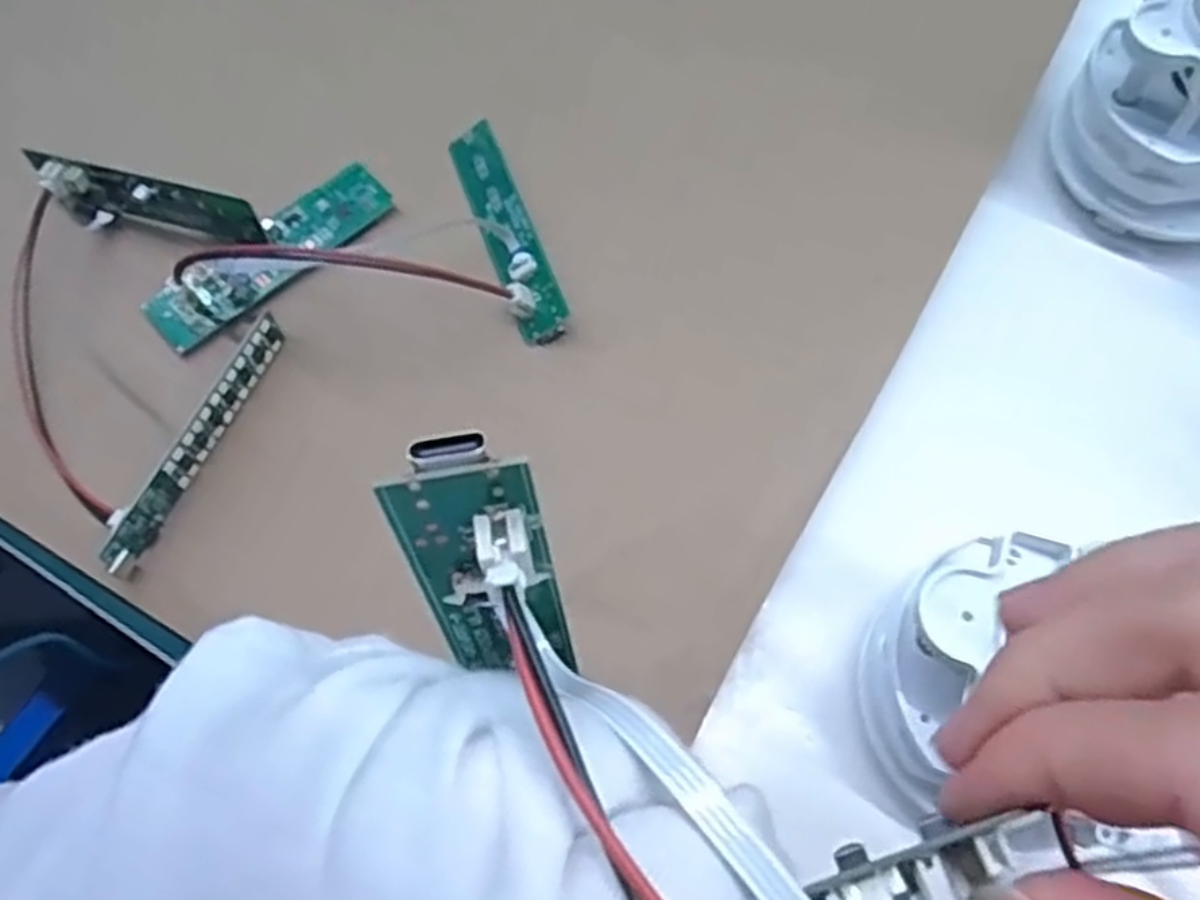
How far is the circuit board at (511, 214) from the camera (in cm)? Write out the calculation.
Edge pixels: (468, 130), (552, 340)
True size ≈ 7.2 cm
Size in the image = √((552 - 468)² + (340 - 130)²) = 226 px
Focal length ≈ 940 px
Depth = focal length × true size / size in the image = 940 × 7.2 / 226 = 29.9 cm
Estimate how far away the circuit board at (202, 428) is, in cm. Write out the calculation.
Edge pixels: (277, 325), (106, 570)
True size ≈ 8.4 cm
Size in the image = √((277 - 106)² + (570 - 325)²) = 299 px
Depth = focal length × true size / size in the image = 940 × 8.4 / 299 = 26.4 cm
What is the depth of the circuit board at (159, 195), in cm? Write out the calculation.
Edge pixels: (34, 170), (259, 221)
True size ≈ 7.2 cm
Size in the image = √((259 - 34)² + (221 - 170)²) = 231 px
Depth = focal length × true size / size in the image = 940 × 7.2 / 231 = 29.3 cm
